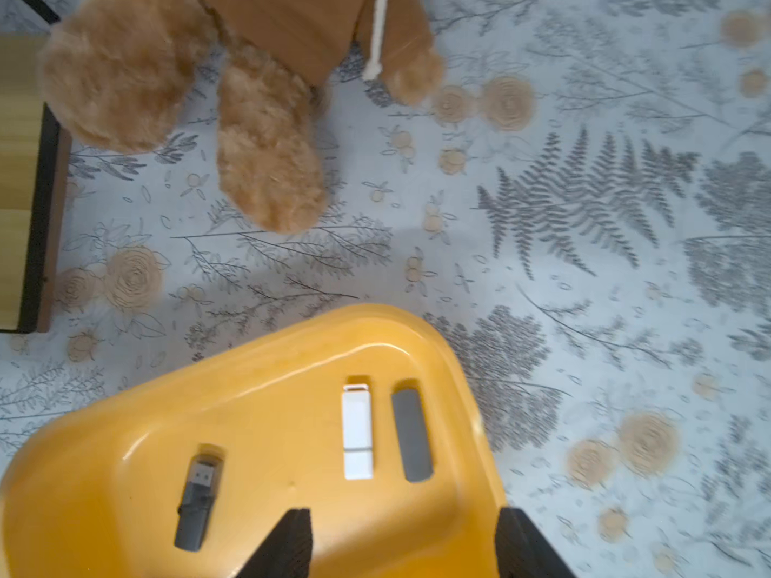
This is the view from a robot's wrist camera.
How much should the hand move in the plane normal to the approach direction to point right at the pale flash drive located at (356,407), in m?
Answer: The sideways and vertical offset from the gripper's axis to the pale flash drive located at (356,407) is 0.032 m to the left and 0.064 m down.
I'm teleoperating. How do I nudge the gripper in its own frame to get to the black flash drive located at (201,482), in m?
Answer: The fingertips will meet the black flash drive located at (201,482) after a gripper-frame move of 0.131 m to the left, 0.103 m down and 0.102 m forward.
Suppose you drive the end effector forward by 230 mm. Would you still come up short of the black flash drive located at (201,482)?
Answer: No.
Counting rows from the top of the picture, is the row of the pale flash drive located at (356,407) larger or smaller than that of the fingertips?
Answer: The row number is smaller for the pale flash drive located at (356,407).
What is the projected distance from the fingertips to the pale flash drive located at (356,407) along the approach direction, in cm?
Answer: In the gripper's forward direction, the gap from the tips to the pale flash drive located at (356,407) measures 12.4 cm.
